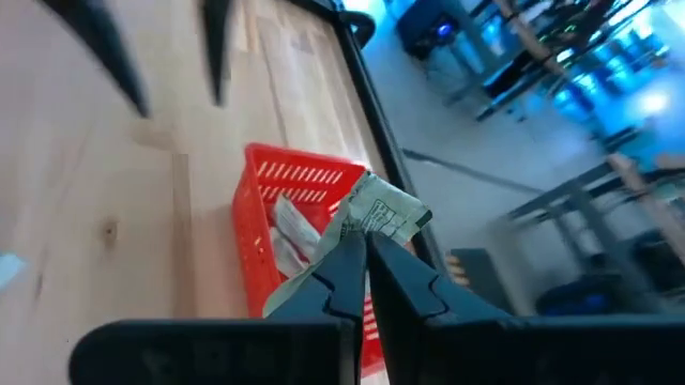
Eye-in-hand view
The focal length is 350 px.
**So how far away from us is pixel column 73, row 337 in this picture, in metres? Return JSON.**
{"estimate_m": 0.17}

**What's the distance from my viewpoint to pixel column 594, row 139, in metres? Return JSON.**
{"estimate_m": 3.88}

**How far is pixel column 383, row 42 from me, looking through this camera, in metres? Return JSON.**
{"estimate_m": 3.07}

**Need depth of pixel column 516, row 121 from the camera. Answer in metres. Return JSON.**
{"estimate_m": 4.14}

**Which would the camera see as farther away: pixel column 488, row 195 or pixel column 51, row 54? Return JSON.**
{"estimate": "pixel column 488, row 195"}

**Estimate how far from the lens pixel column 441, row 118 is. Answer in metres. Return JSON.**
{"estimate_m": 2.94}

